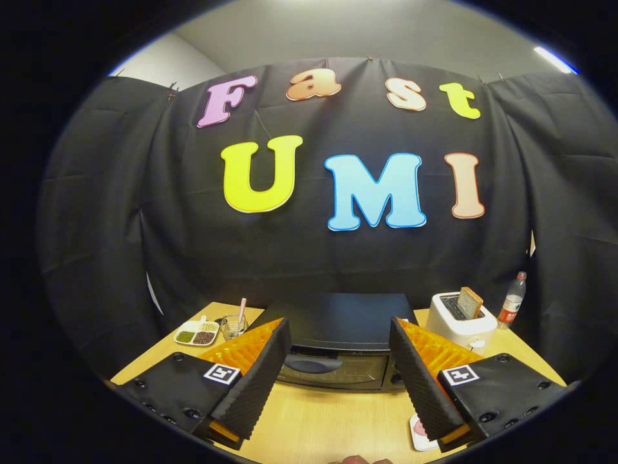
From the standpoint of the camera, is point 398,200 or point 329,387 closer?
point 329,387

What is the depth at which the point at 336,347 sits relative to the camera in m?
0.279

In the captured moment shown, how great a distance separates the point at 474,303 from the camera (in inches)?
13.05

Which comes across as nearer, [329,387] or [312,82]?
[329,387]

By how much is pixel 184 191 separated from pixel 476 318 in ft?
3.695

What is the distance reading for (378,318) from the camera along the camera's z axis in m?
0.351

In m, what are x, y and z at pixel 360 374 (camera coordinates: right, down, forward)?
(0.074, 0.286, 0.269)

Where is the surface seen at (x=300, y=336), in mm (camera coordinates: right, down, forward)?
(-22, 205, 314)

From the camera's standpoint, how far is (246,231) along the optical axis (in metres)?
0.742

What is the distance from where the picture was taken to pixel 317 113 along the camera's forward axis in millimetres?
675

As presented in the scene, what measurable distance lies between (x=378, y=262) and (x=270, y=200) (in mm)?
451

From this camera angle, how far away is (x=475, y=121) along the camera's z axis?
560mm

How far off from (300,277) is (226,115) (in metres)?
0.859

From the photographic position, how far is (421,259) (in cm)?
65.6

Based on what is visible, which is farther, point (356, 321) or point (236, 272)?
point (236, 272)

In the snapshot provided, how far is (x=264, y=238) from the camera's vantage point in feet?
2.406

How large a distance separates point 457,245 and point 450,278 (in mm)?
154

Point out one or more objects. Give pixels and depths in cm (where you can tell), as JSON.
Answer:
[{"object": "wooden table", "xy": [327, 419]}, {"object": "divided dish", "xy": [196, 333], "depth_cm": 50.3}, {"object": "glass", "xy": [231, 327]}, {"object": "bottle", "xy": [513, 301], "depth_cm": 35.2}, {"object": "white toaster", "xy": [461, 326], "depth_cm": 29.2}, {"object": "small pale plate", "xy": [419, 433]}]
